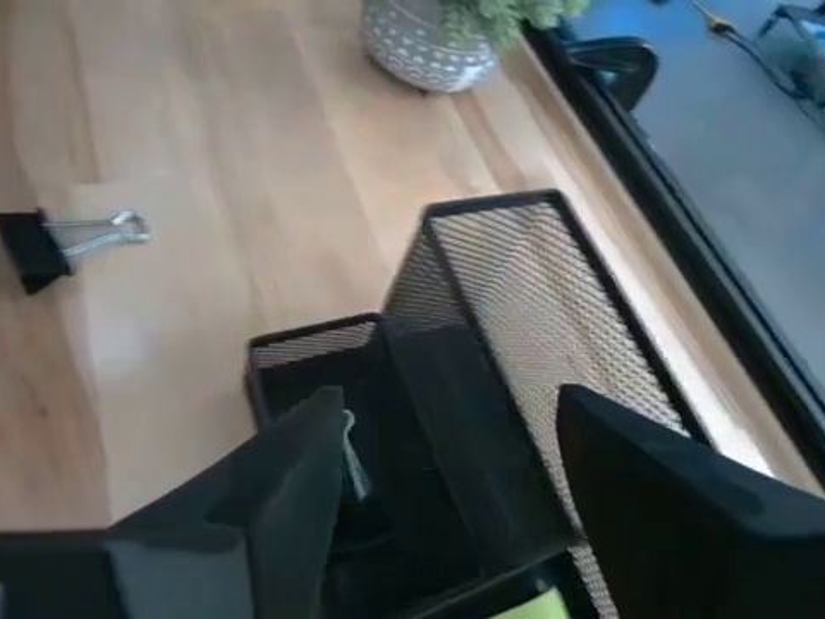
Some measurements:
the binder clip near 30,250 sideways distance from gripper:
160mm left.
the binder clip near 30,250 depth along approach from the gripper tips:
117mm.
